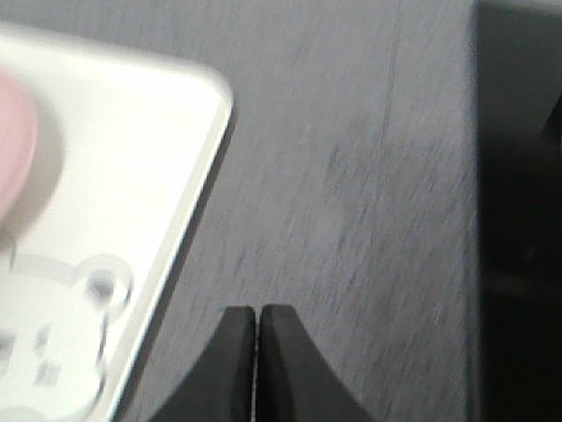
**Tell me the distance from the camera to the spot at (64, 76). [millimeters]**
451 mm

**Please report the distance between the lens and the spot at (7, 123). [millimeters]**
401 mm

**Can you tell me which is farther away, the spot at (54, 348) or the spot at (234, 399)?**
the spot at (54, 348)

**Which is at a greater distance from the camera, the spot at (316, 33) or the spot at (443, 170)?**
the spot at (316, 33)

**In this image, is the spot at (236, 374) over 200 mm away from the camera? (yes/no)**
no

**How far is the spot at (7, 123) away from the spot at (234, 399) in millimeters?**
370 mm

